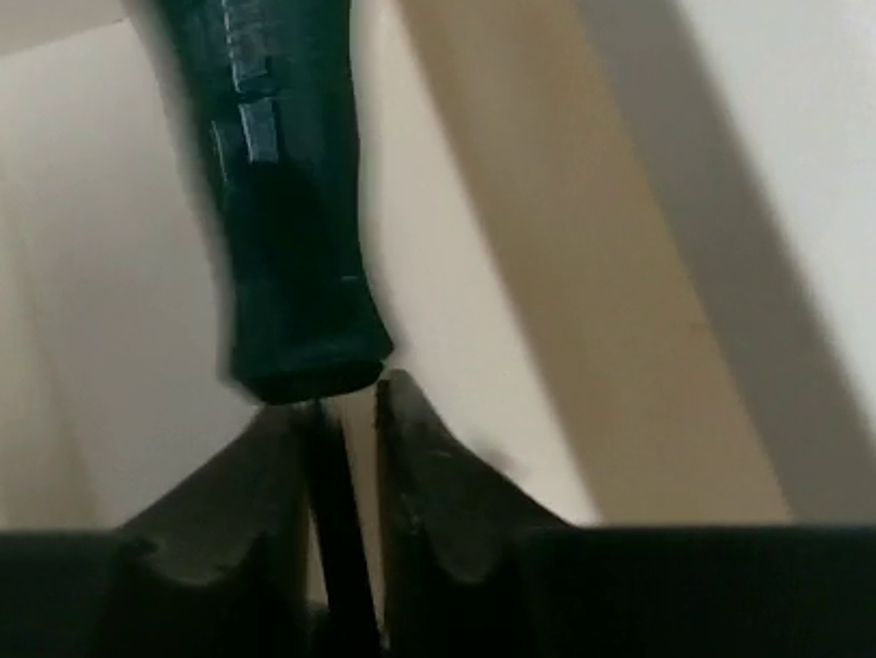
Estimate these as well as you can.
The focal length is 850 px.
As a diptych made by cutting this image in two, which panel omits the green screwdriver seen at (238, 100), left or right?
right
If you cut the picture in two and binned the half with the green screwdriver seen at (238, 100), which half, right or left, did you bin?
left
